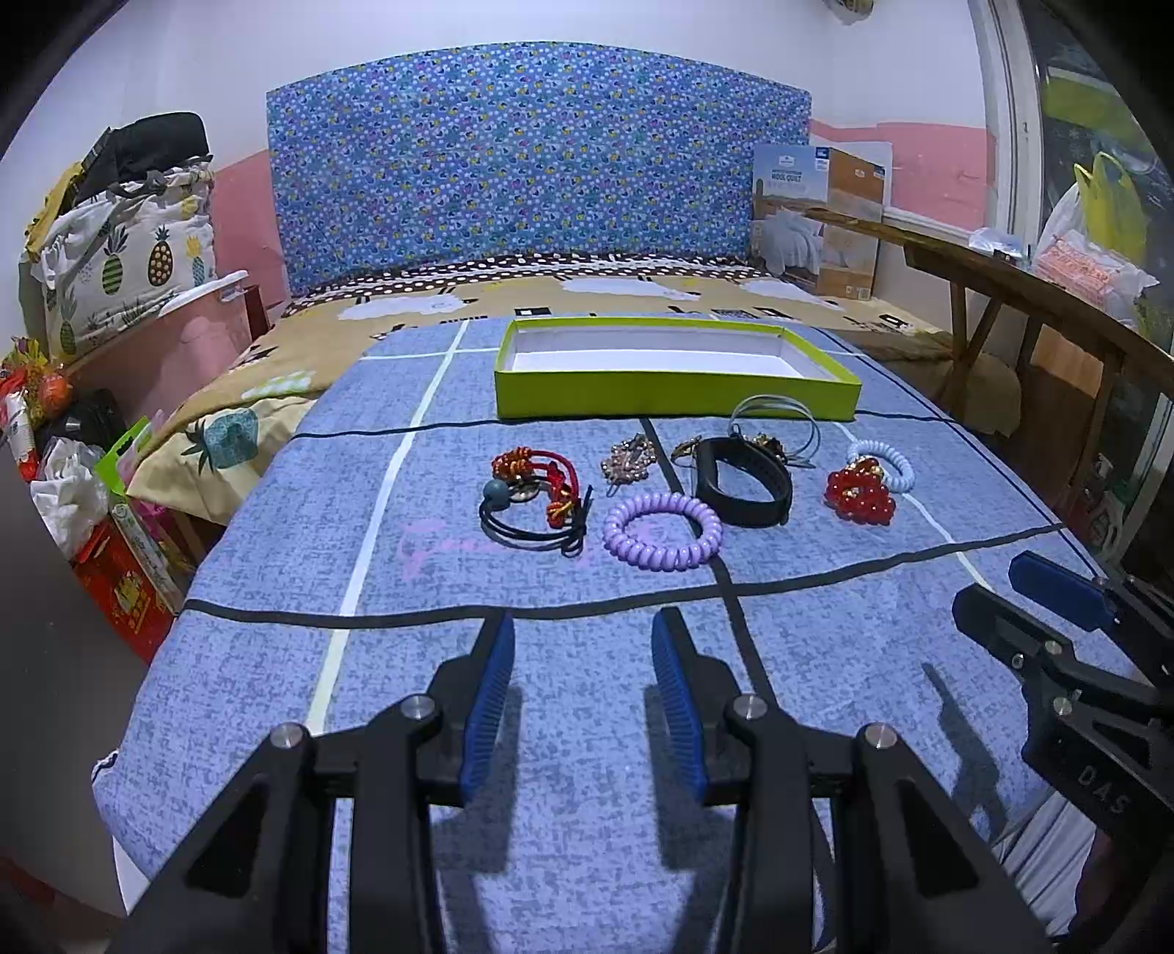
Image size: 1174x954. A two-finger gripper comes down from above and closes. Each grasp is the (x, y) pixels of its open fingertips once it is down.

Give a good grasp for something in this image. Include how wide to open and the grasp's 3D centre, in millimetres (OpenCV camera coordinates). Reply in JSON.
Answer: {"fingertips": [[621, 489], [716, 588]], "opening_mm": 76, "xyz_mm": [37, 13, 201]}

